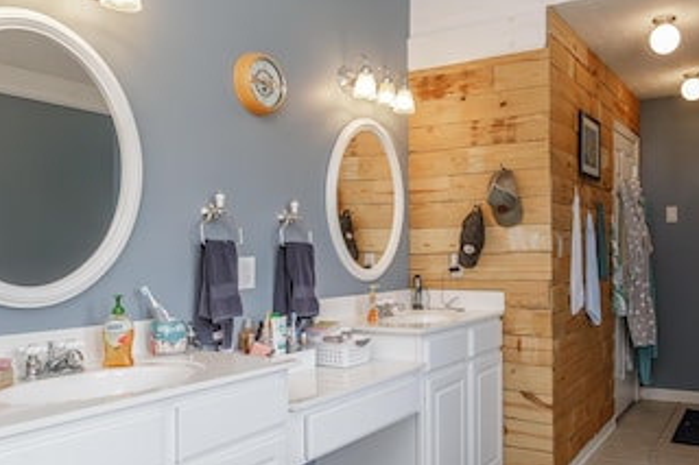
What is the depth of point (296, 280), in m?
2.570
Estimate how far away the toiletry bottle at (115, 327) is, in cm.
184.2
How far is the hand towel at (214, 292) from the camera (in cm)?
221.1
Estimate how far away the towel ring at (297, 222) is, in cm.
263.5
